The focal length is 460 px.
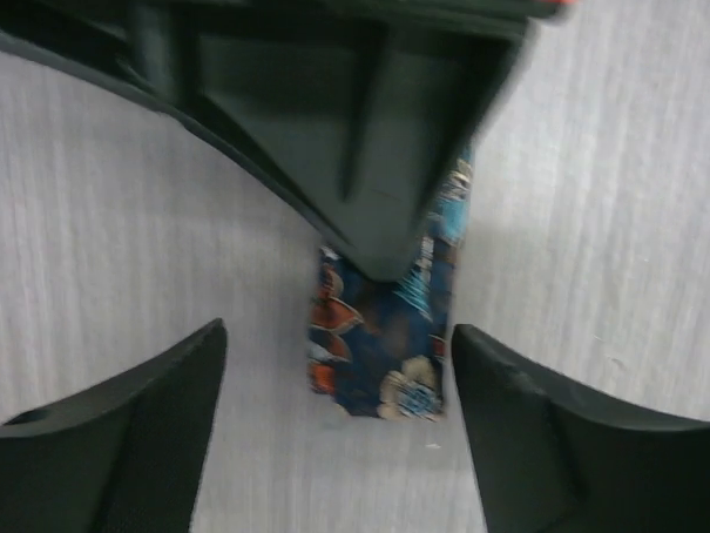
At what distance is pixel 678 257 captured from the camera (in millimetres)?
148

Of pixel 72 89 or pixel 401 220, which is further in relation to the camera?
pixel 72 89

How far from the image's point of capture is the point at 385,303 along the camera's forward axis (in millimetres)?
130

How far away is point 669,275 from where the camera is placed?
0.488 ft

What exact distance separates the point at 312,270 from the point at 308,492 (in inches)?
3.49

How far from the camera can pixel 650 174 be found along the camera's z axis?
0.471 feet

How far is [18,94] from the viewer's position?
0.157 metres

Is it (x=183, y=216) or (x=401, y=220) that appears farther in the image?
(x=183, y=216)

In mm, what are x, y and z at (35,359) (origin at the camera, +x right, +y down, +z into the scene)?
(-124, 36, 176)

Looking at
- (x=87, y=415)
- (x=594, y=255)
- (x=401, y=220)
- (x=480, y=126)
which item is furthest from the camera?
(x=594, y=255)

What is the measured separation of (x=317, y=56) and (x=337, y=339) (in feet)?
0.250

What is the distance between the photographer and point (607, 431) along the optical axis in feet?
0.208

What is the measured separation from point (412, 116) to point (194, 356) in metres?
0.077

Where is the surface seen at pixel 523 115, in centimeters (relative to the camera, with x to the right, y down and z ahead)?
(5.3, -4.7, 14.4)

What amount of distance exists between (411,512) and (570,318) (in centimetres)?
9.5

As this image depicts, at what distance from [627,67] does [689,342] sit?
0.092 meters

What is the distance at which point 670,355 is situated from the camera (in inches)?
6.06

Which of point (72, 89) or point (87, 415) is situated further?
point (72, 89)

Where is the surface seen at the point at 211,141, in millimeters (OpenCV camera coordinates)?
(-28, -24, 89)

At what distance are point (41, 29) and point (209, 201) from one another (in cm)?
9.1

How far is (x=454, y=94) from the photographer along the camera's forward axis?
0.320 ft

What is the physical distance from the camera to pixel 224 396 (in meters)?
0.172

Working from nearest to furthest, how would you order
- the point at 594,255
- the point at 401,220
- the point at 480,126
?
the point at 480,126 → the point at 401,220 → the point at 594,255
